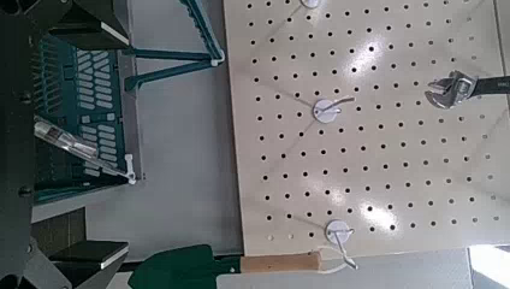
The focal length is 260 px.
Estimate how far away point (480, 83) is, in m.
0.283
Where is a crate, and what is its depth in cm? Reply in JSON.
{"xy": [77, 94], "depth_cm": 32.0}
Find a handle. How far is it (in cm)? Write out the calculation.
Pixel: (303, 261)
Opposite edges: (240, 264), (320, 261)
Apparent size = √((320 - 240)² + (264 - 261)²) = 80 px
Actual size ≈ 8.7 cm
Distance from the camera = focal length × actual size / apparent size = 260 × 8.7 / 80 = 28.3 cm
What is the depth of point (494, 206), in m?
0.365
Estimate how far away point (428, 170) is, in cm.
37.1
